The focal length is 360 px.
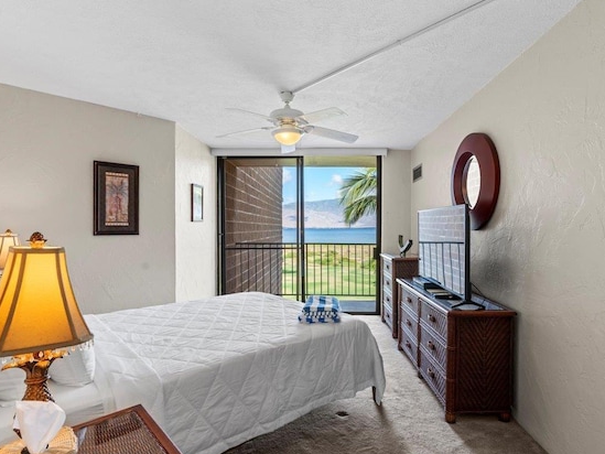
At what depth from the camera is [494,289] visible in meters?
2.59

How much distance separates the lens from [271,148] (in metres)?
5.08

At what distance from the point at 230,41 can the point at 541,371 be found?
2662mm

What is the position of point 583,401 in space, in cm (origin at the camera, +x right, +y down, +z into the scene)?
(138, 86, 172)

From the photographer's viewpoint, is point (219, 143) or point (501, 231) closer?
point (501, 231)

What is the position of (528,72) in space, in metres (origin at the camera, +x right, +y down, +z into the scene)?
(1.40, -0.96, 2.17)

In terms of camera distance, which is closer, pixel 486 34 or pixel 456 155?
pixel 486 34

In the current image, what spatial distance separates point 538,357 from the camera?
6.83ft

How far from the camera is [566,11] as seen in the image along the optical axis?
1.78 metres

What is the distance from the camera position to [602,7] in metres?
1.60

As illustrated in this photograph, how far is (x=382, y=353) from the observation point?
3.66 m

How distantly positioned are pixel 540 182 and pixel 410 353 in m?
1.91

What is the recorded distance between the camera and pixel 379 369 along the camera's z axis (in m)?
2.56

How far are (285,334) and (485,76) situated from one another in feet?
7.50

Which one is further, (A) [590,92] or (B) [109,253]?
(B) [109,253]

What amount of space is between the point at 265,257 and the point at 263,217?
26.6 inches

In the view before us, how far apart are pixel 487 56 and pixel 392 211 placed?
3.00m

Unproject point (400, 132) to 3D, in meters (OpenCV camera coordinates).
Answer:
(1.16, -1.10, 4.20)

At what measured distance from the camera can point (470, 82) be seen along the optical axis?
2671mm

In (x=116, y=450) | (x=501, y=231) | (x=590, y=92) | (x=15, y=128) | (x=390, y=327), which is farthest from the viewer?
(x=390, y=327)

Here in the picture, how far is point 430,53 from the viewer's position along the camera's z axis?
2258 millimetres

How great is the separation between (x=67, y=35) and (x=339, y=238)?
429cm

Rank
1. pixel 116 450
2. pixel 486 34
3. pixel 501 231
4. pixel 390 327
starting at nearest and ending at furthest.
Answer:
1. pixel 116 450
2. pixel 486 34
3. pixel 501 231
4. pixel 390 327
